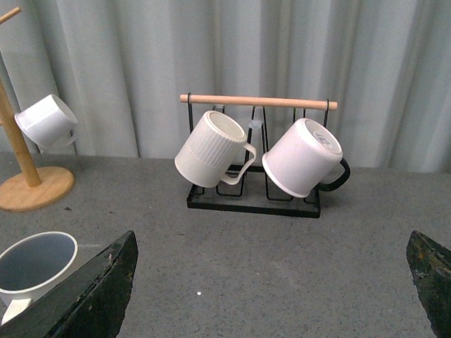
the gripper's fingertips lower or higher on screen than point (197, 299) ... higher
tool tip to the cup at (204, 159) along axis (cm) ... 35.2
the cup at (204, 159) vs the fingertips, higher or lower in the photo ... higher
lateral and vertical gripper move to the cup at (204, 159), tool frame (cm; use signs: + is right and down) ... (-6.1, 16.8)
